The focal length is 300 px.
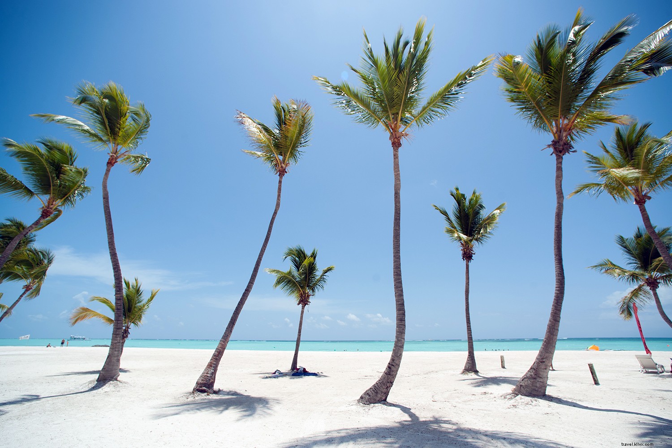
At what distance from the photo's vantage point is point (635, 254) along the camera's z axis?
53.0 feet

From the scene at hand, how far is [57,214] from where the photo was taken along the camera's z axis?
1216 cm

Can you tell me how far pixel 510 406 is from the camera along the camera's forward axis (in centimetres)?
766

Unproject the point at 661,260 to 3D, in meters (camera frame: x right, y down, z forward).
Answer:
(15.47, 1.72, 14.48)

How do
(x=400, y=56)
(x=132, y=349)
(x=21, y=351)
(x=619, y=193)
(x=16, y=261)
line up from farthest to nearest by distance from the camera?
(x=132, y=349) > (x=21, y=351) > (x=16, y=261) > (x=619, y=193) > (x=400, y=56)

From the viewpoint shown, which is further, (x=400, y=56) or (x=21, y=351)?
(x=21, y=351)

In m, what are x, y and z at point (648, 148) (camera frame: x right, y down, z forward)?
(10.07, -2.42, 9.82)

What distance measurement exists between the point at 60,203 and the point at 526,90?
16669 millimetres

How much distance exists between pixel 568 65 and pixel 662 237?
1360cm

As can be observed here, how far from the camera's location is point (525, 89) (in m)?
8.95

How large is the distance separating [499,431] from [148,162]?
45.3ft

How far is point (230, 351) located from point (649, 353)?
36268 millimetres

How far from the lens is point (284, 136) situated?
11.7 meters

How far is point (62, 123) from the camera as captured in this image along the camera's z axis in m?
10.2

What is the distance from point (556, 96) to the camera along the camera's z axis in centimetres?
870

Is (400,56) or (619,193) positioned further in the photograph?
(619,193)

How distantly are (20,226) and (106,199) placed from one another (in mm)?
8997

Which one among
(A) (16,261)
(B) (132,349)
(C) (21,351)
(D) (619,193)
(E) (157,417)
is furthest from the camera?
(B) (132,349)

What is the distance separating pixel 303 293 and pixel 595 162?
14686mm

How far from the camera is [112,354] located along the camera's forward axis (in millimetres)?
10078

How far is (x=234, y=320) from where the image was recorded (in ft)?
33.7

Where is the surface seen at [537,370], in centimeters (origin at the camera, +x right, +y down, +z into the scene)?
(539, 393, 814)

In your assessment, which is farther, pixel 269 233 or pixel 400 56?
pixel 269 233
